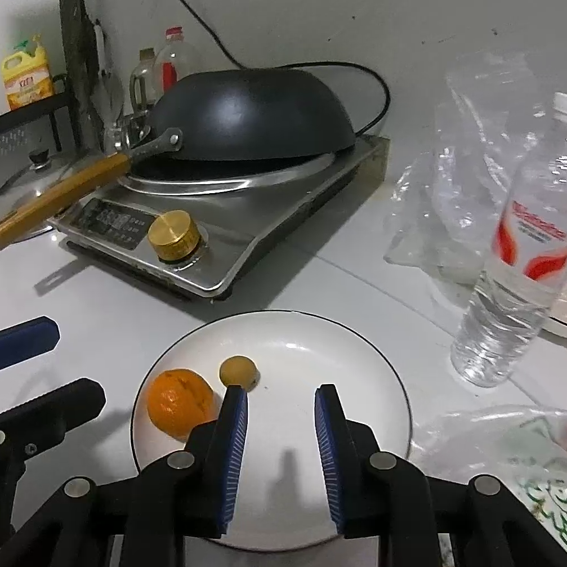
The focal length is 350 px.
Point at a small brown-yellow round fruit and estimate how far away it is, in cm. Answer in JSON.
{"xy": [239, 371], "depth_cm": 23.1}
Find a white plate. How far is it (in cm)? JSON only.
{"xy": [299, 351], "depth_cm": 26.0}
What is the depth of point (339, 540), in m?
0.166
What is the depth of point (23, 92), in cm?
60.7
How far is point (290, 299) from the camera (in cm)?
32.8
